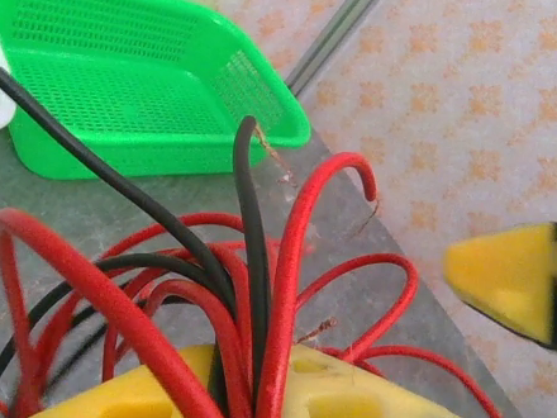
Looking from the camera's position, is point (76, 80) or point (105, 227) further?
point (76, 80)

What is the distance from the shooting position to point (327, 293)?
0.608 meters

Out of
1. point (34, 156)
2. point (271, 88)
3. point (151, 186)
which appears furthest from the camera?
point (271, 88)

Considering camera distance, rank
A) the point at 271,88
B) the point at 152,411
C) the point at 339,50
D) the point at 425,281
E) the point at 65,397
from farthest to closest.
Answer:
1. the point at 339,50
2. the point at 425,281
3. the point at 271,88
4. the point at 65,397
5. the point at 152,411

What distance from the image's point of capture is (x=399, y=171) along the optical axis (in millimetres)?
840

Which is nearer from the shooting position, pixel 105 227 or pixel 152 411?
pixel 152 411

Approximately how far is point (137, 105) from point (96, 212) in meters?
0.188

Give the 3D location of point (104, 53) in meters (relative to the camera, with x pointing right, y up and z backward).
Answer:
(-0.227, 0.202, -0.625)

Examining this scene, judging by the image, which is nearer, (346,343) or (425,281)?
(346,343)

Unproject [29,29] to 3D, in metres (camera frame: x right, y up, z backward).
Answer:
(-0.285, 0.205, -0.541)

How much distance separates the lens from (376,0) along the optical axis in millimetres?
829

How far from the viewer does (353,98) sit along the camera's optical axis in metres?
0.884

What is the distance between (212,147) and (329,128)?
1.503 ft

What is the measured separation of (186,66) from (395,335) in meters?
0.467

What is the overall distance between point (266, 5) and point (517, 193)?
461 millimetres

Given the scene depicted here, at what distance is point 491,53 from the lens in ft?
2.391

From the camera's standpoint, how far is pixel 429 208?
2.658 ft

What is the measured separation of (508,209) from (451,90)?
0.644 feet

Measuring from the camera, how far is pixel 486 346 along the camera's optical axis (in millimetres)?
766

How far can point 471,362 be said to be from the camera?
696mm

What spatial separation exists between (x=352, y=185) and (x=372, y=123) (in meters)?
0.127

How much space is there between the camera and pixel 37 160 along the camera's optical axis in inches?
17.19

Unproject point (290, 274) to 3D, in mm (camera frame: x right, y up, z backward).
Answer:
(2, -11, -84)
